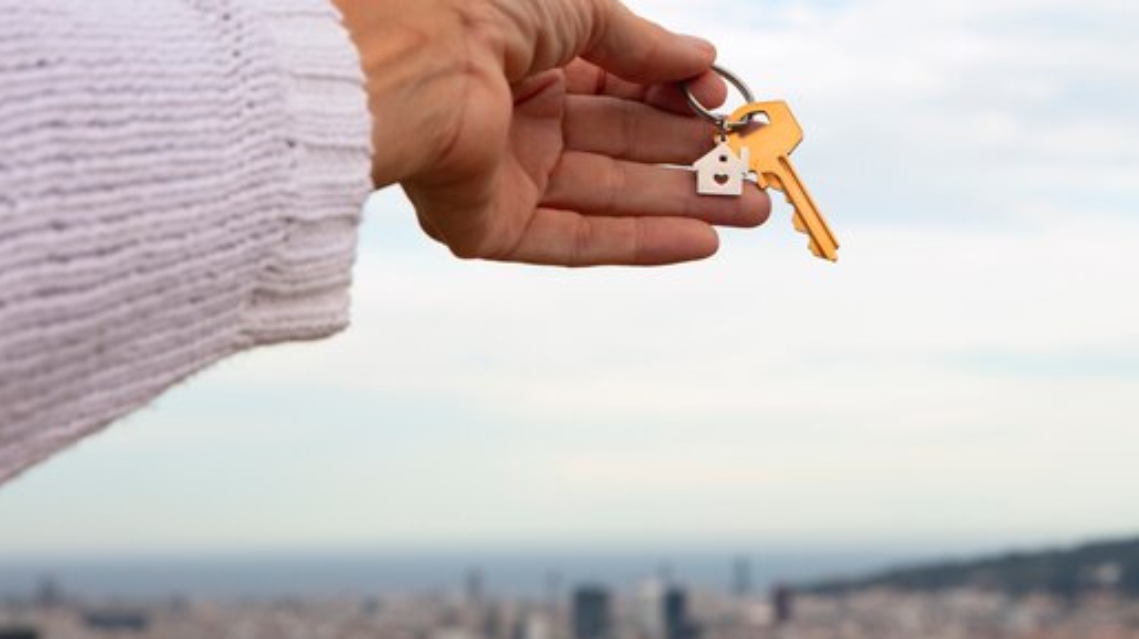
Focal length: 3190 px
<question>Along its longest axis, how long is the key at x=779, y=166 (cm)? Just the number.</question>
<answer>5.8</answer>
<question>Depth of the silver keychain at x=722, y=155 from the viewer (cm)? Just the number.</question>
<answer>104.3</answer>
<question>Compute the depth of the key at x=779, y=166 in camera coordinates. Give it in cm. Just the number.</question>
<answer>105.8</answer>
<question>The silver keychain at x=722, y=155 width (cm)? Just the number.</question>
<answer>1.9</answer>
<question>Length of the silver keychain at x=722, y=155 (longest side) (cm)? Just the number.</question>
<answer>4.2</answer>
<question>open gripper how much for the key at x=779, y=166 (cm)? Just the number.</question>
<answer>2.1</answer>
